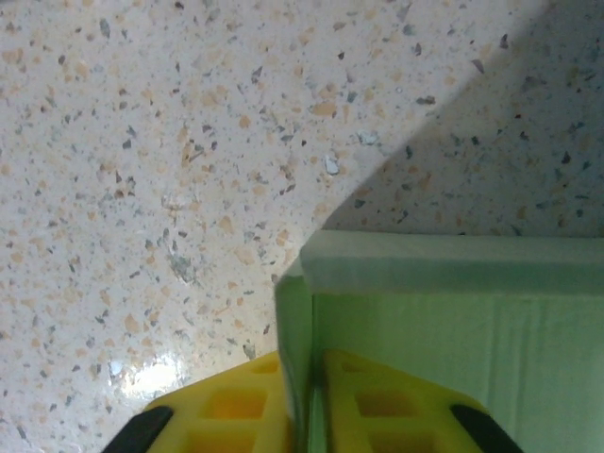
<question>What distance separates point (561, 391) from the camera?</question>
<answer>The depth is 8.9 cm.</answer>
<question>Guess how far point (553, 156) is from the lens.</question>
<answer>It's 8.7 cm away.</answer>
<question>What depth would a depth sensor at the camera report for point (560, 210)?</question>
<answer>8.8 cm, roughly.</answer>
<question>Say the depth of point (500, 301).</question>
<answer>The camera is 8.7 cm from point (500, 301).</answer>
<question>How much distance separates the camera from point (366, 190)?</question>
<answer>I'd estimate 9.1 cm.</answer>
<question>Let me know whether point (290, 245) is farther from the camera than 16 cm. Return a boolean.</question>
<answer>False</answer>
